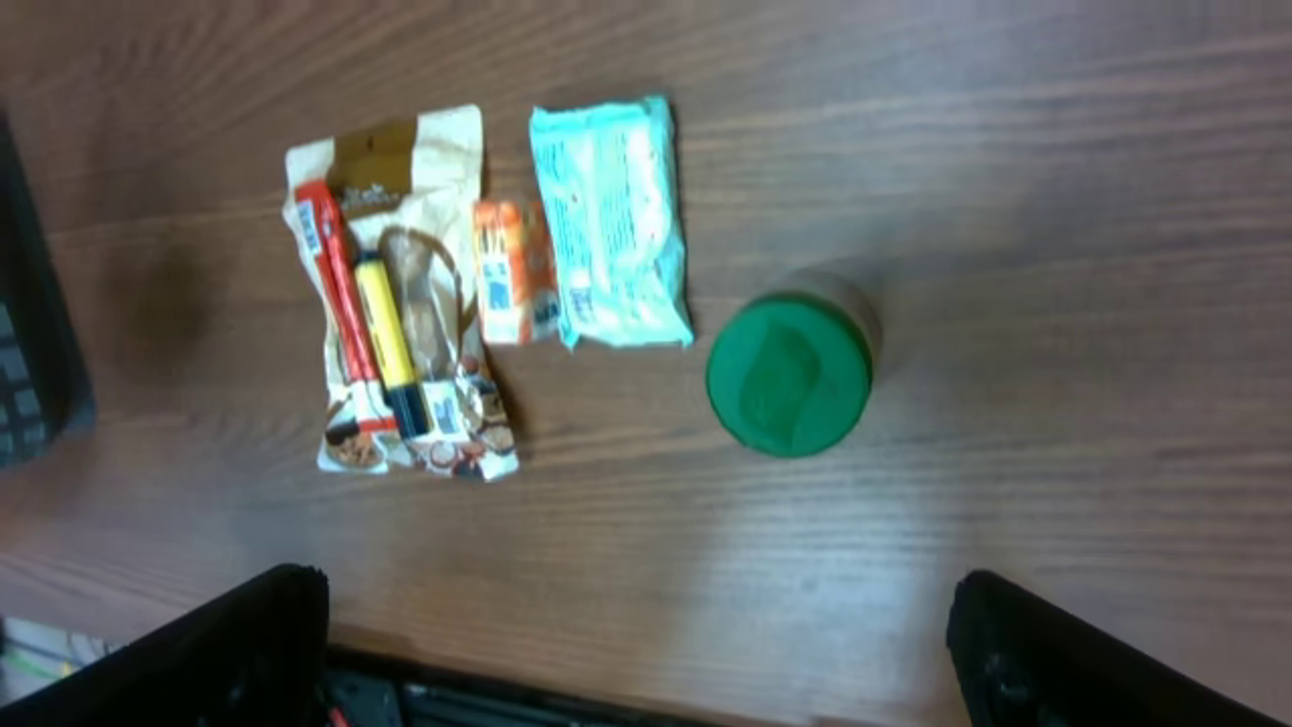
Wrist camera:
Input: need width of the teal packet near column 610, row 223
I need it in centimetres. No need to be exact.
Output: Roughly 7 centimetres.
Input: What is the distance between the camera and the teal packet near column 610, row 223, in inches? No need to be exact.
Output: Roughly 13 inches.
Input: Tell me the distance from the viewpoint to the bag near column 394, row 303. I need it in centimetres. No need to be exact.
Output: Roughly 39 centimetres.
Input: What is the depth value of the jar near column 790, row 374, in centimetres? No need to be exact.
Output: Roughly 26 centimetres.
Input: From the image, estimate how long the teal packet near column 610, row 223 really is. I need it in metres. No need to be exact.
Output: Roughly 0.13 metres.
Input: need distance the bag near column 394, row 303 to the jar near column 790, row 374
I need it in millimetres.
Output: Roughly 251 millimetres.
